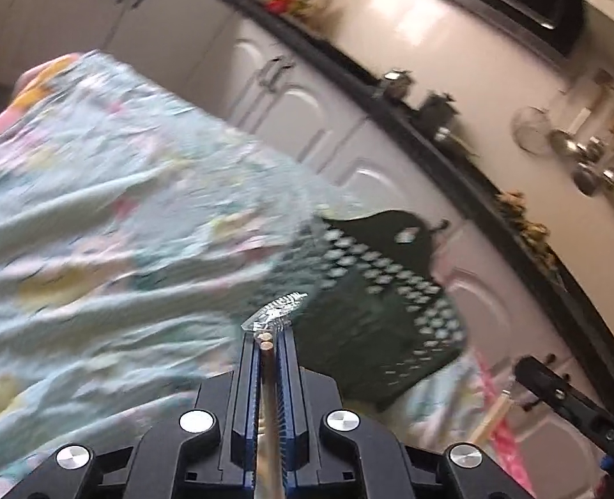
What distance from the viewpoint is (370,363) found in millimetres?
322

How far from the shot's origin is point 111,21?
1.105 metres

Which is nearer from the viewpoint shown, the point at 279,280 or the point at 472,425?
the point at 279,280

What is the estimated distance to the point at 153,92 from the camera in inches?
22.16

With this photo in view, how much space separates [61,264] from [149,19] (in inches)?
52.54

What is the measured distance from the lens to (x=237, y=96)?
133.7 centimetres

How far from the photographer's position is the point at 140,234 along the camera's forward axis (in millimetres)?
333

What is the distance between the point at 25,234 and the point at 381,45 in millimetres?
1713

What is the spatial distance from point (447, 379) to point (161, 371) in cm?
38.9

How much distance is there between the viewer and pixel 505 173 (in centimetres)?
127.9

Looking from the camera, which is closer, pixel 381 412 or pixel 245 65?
pixel 381 412

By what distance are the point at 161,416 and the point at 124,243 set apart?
6.16 inches

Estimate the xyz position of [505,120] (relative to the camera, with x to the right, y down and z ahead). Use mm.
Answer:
(740, -469, 1269)

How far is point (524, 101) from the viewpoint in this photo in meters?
1.218

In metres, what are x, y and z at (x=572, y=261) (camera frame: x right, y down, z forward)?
(0.912, 0.038, 1.126)

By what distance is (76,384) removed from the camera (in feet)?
0.653

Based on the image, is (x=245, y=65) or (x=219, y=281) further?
(x=245, y=65)

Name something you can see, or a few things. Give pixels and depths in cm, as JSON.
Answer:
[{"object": "tablecloth", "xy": [20, 255], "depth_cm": 22.9}]
